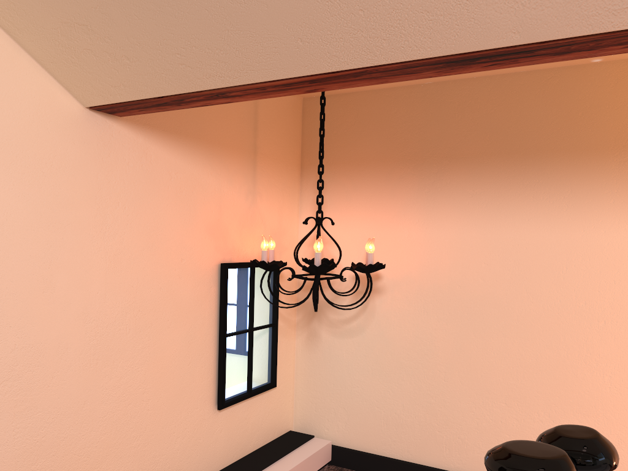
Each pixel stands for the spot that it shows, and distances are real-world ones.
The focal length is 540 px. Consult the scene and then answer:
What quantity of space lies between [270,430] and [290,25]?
209 centimetres

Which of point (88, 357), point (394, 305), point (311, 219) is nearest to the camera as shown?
point (88, 357)

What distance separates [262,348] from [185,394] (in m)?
0.54

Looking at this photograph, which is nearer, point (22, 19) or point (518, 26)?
point (518, 26)

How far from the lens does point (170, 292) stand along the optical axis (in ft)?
6.79

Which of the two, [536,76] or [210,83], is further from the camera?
[536,76]

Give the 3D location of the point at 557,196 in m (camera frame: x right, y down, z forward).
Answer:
(1.02, -0.26, 2.29)

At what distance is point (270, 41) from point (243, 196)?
123cm

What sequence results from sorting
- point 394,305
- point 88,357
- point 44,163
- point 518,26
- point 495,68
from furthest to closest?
1. point 394,305
2. point 88,357
3. point 44,163
4. point 495,68
5. point 518,26

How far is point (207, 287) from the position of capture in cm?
226

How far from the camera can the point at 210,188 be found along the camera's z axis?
7.38 feet

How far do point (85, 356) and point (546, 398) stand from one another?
185 centimetres

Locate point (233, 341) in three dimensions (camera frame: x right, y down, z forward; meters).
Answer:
(-0.36, 0.38, 2.43)

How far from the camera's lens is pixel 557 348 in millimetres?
2304

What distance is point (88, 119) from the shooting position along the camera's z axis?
5.66ft

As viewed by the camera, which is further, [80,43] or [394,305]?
[394,305]

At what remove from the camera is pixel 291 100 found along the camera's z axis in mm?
2795

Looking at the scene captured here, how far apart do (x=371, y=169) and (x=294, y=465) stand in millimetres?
1459

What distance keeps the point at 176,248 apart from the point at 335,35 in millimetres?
1152

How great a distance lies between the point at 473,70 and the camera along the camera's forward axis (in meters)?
1.25

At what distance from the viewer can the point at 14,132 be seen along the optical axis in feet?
4.97

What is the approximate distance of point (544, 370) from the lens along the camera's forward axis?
233 cm

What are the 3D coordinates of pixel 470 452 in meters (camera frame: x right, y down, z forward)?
(0.72, 0.90, 2.51)
